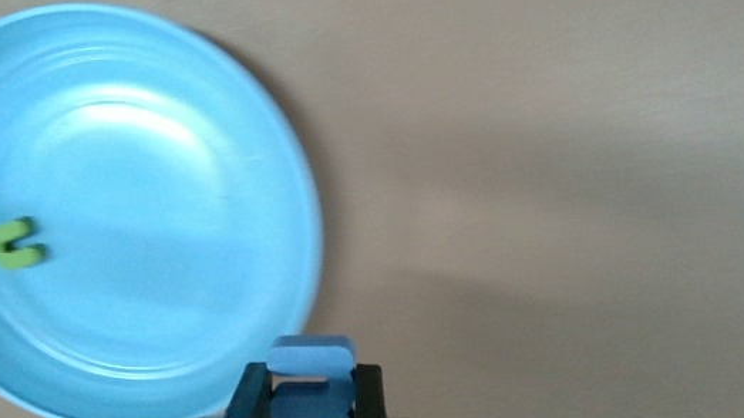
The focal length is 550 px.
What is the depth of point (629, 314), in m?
0.265
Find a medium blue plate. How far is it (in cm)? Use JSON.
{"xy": [101, 216], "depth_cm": 26.6}
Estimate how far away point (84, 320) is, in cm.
27.8
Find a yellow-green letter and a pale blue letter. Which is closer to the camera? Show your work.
Yellow-green letter: pixel (6, 242), depth ≈ 26.6 cm
Pale blue letter: pixel (310, 400), depth ≈ 15.0 cm
Comparison: 15.0 < 26.6
Closer to the camera: pale blue letter
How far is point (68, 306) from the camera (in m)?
0.277
